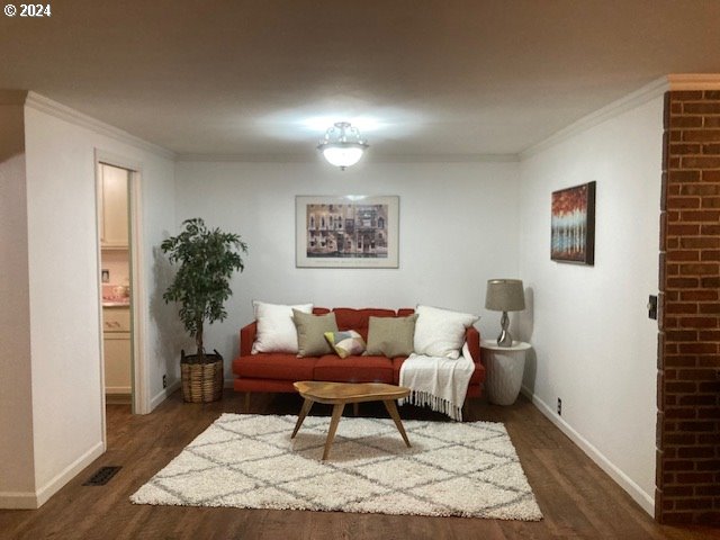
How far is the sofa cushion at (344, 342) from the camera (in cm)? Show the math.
Edges: (327, 342), (365, 342)
Real size ~ 33.3 cm
Apparent size = 365 - 327 = 38 px
Focal length ~ 620 px
Distance = focal length * real size / apparent size = 620 * 33.3 / 38 = 543.3 cm
